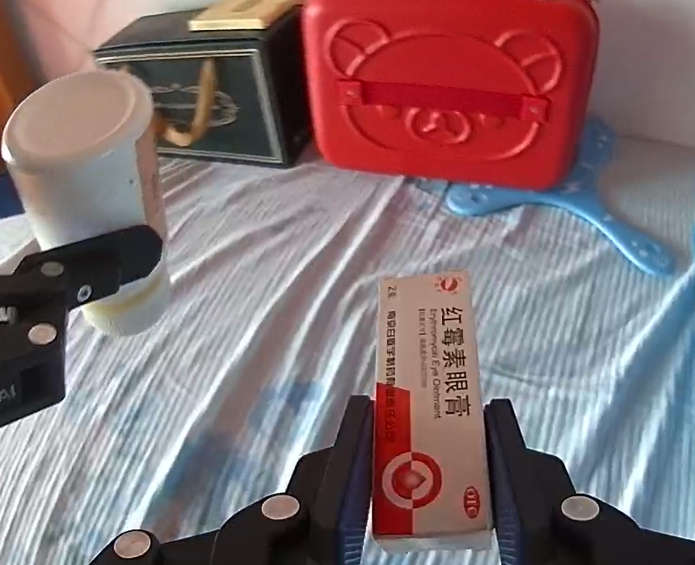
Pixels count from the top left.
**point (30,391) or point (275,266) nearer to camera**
point (30,391)

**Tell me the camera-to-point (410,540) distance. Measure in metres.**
roughly 0.093 m

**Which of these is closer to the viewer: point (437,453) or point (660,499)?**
point (437,453)

